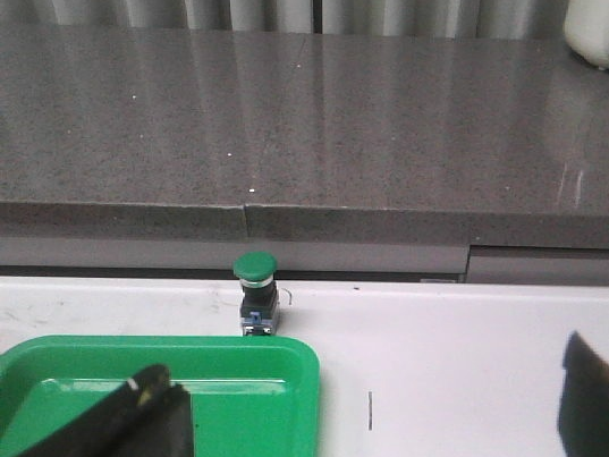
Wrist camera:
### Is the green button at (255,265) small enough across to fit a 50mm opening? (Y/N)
Y

